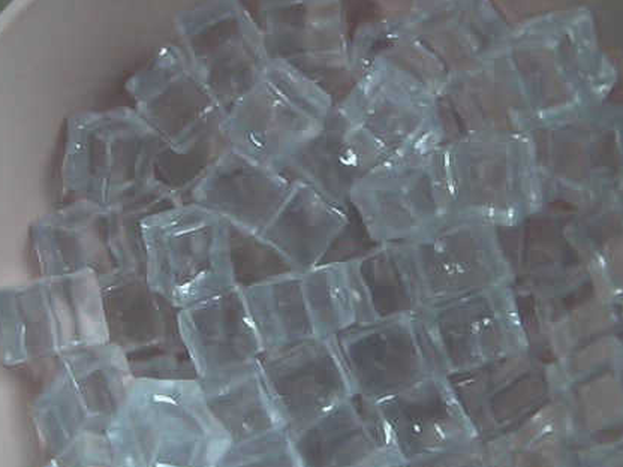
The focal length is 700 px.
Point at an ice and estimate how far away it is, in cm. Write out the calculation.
Location: (48, 316)
Edge pixels: (40, 278), (56, 353)
Apparent span = sqrt((56 - 40)^2 + (353 - 278)^2) = 77 px
Physical span ≈ 2.1 cm
Distance = focal length * physical span / apparent span = 700 * 2.1 / 77 = 19.1 cm
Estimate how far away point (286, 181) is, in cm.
20.9
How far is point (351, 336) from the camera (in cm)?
20.8
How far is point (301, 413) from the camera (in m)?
0.20
